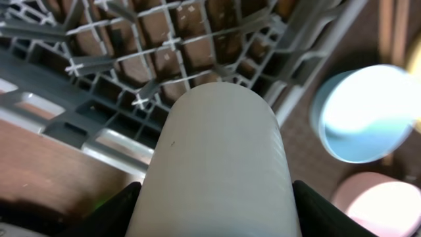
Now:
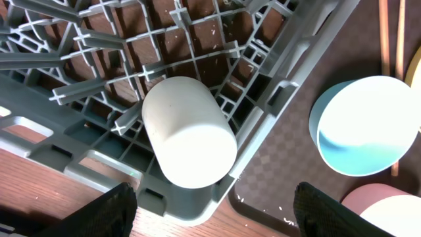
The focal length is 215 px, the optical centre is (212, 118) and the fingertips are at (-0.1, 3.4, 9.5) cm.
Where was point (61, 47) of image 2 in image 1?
[67, 20]
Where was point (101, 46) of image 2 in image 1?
[118, 17]
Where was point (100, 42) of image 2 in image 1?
[118, 10]
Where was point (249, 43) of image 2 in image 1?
[265, 19]
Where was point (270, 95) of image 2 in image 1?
[291, 69]
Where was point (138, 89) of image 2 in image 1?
[150, 68]
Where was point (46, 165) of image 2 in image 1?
[62, 141]
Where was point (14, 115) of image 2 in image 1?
[23, 91]
